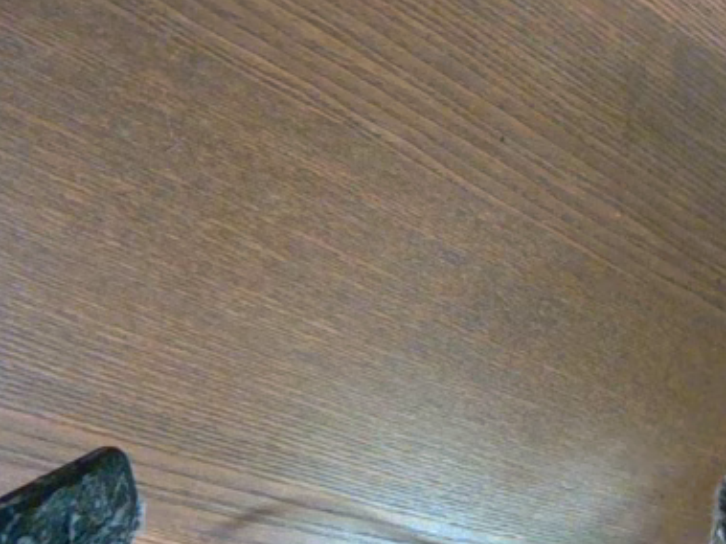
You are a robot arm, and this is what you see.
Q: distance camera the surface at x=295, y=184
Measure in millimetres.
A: 240 mm
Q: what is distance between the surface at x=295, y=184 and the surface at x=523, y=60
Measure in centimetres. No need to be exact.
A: 10 cm
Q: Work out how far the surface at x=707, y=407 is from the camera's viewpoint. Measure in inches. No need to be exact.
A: 11 in
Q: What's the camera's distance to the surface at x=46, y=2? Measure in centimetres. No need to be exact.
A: 22 cm
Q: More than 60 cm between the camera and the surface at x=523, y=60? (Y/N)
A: N
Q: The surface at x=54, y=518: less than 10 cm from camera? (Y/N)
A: Y
